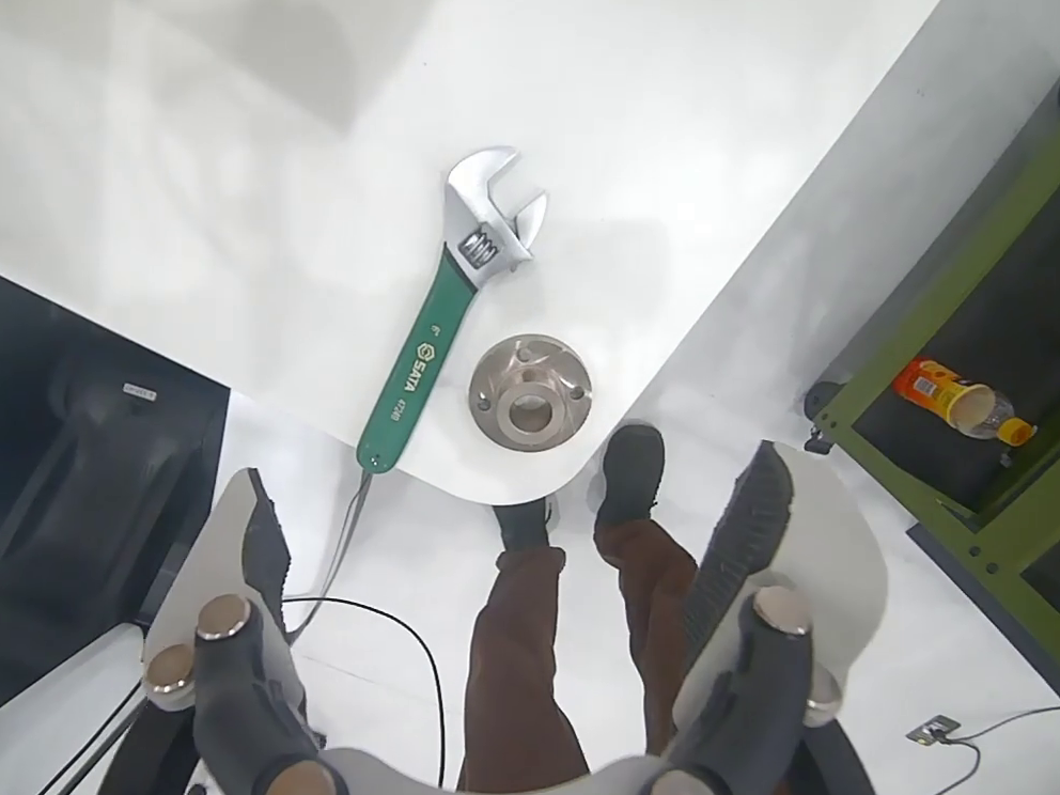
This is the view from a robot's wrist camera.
open gripper how much for the metal flange at (531, 389), in centimetres? Reply in plain English.

Edge to edge, the metal flange at (531, 389) spans 5.5 cm.

between the orange bottle at (950, 400) and the green-handled wrench at (436, 327) which is further from camera
Reply in plain English.

From the camera's viewpoint, the farther of the orange bottle at (950, 400) and the green-handled wrench at (436, 327) is the orange bottle.

Estimate, in the real 3D scene, the distance from the orange bottle at (950, 400) to the green-handled wrench at (436, 327). In centimetres, please. Reply in plain English.

The green-handled wrench at (436, 327) lies at a distance from the orange bottle at (950, 400) of about 75.5 cm.

